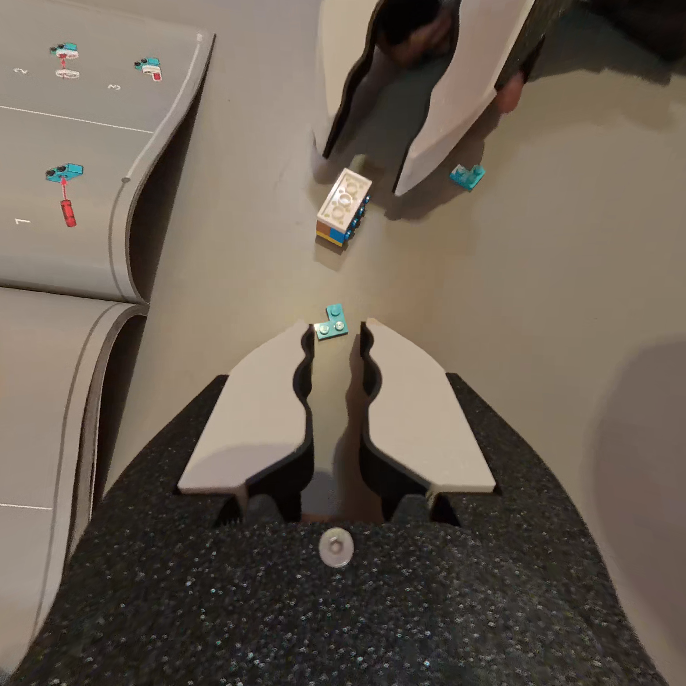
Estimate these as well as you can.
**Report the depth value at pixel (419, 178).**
153 mm

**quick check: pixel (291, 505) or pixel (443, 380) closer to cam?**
pixel (443, 380)

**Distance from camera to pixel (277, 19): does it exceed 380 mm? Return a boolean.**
false

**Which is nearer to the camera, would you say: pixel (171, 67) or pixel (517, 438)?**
pixel (517, 438)

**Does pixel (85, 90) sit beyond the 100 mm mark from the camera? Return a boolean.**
true

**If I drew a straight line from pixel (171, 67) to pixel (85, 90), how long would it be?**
47 mm

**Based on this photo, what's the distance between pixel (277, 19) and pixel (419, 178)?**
152 mm

